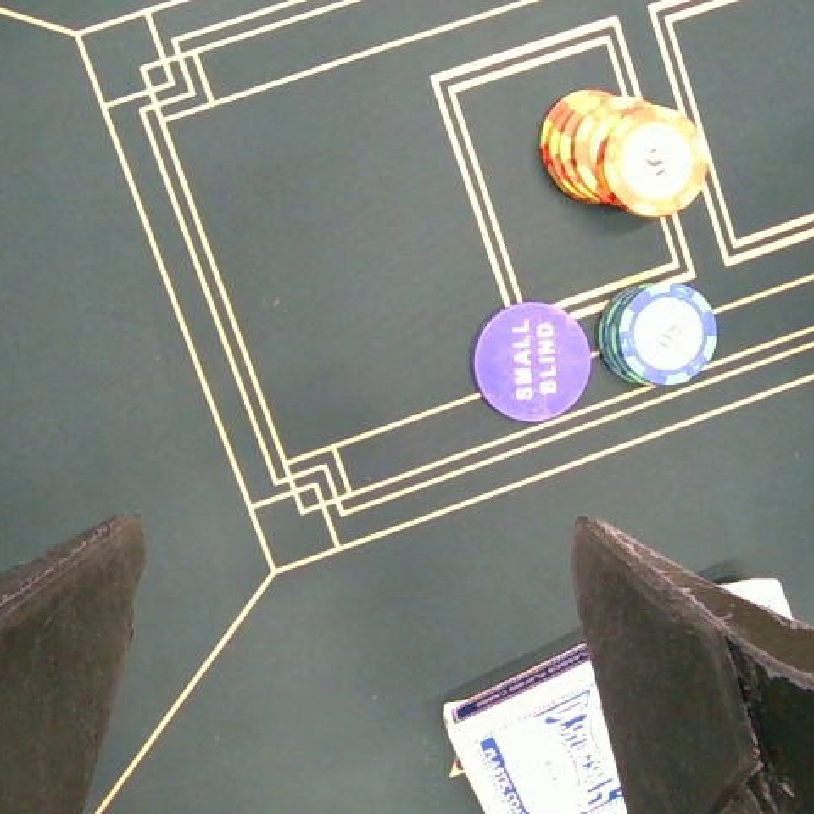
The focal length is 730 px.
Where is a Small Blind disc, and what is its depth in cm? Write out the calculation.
Location: (531, 360)
Opposite edges: (533, 302), (533, 423)
Size in the image = 423 - 302 = 121 px
Actual size: about 4.7 cm
Distance = focal length * actual size / size in the image = 730 * 4.7 / 121 = 28.4 cm
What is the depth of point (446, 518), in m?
0.295
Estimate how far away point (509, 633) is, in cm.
30.0
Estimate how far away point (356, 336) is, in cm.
28.6
